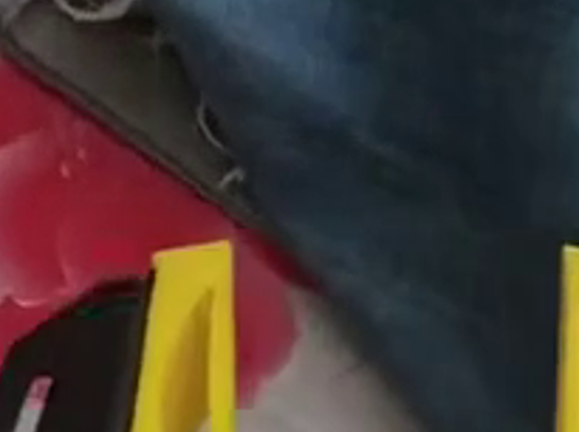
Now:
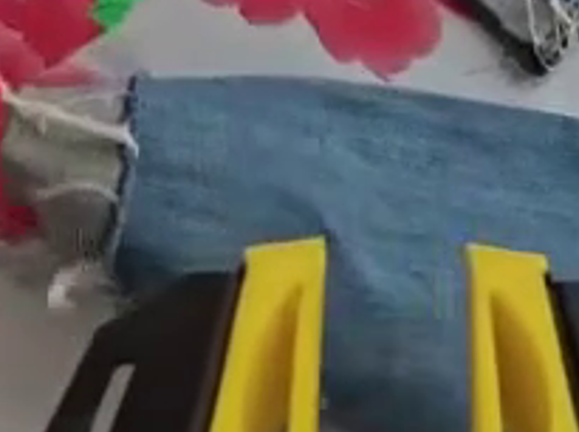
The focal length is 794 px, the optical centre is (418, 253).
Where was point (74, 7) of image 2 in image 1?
out of view
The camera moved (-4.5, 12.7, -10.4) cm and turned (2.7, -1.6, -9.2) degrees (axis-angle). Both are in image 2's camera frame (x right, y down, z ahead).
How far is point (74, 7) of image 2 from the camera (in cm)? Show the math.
In image 1: out of view, so can't triangulate
Estimated depth ≈ 28.2 cm
